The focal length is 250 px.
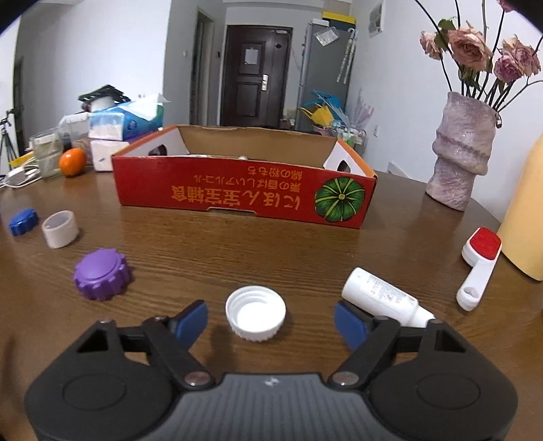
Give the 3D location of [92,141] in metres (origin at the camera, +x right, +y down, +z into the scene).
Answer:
(-0.350, -0.200, 0.366)

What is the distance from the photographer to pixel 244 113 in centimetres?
424.9

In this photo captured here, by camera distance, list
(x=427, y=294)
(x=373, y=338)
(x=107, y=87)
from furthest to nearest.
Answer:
(x=107, y=87)
(x=427, y=294)
(x=373, y=338)

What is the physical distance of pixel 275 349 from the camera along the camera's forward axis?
0.163 metres

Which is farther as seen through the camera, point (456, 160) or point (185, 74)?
point (185, 74)

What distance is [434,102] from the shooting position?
84.1cm

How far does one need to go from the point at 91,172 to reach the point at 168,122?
101.37 inches

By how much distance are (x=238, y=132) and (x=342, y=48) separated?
2.772m

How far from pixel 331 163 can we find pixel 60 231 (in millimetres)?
445

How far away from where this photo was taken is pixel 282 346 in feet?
0.542

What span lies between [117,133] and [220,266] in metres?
0.346

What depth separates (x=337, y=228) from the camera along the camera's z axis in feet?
1.000

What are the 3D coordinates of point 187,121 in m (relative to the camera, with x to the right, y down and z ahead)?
(-1.187, -1.705, 3.057)

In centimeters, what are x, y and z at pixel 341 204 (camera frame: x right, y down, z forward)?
(8.1, -4.8, 28.8)

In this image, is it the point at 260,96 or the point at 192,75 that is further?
the point at 260,96

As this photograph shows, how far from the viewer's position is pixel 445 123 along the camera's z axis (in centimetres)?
38.4

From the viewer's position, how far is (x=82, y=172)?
0.409 meters

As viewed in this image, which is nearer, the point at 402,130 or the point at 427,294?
the point at 427,294

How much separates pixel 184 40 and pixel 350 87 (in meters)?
2.113

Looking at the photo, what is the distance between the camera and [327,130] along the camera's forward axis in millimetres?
2133

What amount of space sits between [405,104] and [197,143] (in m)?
1.282

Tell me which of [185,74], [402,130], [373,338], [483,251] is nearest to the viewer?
[373,338]

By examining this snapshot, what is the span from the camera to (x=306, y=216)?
0.301 metres
